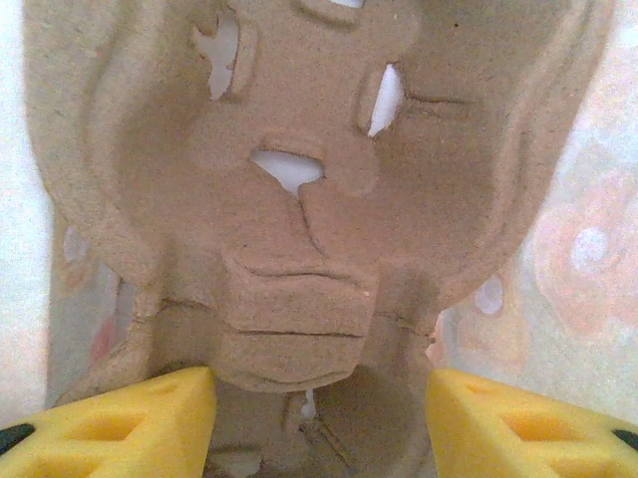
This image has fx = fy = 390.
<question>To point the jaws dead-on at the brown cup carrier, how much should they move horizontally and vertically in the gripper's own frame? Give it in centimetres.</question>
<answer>0.7 to the left, 2.8 up</answer>
